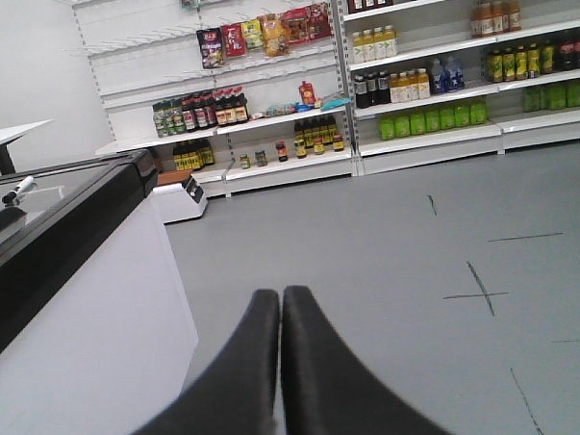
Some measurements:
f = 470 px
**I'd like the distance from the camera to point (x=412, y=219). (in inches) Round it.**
96 in

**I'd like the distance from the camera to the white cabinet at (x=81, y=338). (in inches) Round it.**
28 in

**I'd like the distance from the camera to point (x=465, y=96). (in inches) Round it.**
121 in

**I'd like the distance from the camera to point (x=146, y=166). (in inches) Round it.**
41 in

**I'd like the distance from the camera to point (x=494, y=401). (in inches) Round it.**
51 in

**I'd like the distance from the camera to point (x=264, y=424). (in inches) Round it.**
3 in

